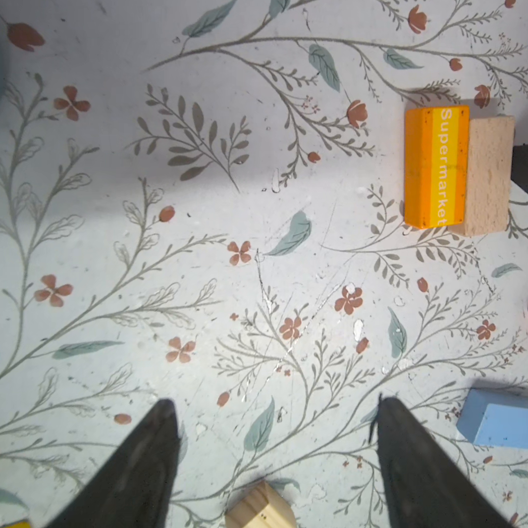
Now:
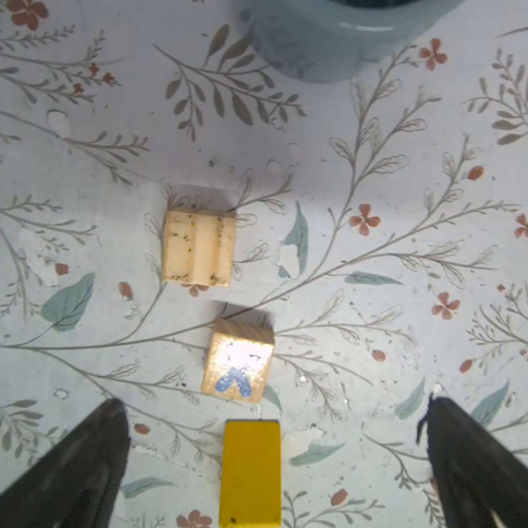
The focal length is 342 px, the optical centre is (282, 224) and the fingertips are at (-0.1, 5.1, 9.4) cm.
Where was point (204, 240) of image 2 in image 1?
out of view
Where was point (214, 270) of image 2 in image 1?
out of view
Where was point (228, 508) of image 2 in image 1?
out of view
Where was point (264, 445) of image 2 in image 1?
out of view
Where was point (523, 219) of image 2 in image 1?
[235, 247]
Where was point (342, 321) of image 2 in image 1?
[66, 399]
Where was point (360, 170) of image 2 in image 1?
[27, 241]
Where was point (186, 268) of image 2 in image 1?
out of view
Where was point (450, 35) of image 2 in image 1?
[85, 79]
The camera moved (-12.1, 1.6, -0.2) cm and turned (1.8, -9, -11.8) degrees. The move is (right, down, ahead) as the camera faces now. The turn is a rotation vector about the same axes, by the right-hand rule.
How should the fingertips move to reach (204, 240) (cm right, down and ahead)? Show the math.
Same point in image 1: out of view, so can't triangulate
Depth ≈ 14.8 cm
Right of the camera = (x - centre x) × depth / focal length = (204 - 282) × 14.8 / 342 = -3.4 cm
Down from the camera = (y - centre y) × depth / focal length = (240 - 224) × 14.8 / 342 = 0.7 cm
Offset = (right, down, depth) - fingertips = (-3.4, 0.7, 14.8) - (-0.1, 5.1, 9.4) = (-3.3, -4.4, 5.4) cm
Between the fingers? no
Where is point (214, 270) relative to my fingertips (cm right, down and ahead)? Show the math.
Same point in image 1: out of view, so can't triangulate
Depth ≈ 15.2 cm
Right of the camera = (x - centre x) × depth / focal length = (214 - 282) × 15.2 / 342 = -3.0 cm
Down from the camera = (y - centre y) × depth / focal length = (270 - 224) × 15.2 / 342 = 2.0 cm
Offset = (right, down, depth) - fingertips = (-3.0, 2.0, 15.2) - (-0.1, 5.1, 9.4) = (-2.9, -3.1, 5.8) cm
Between the fingers? no
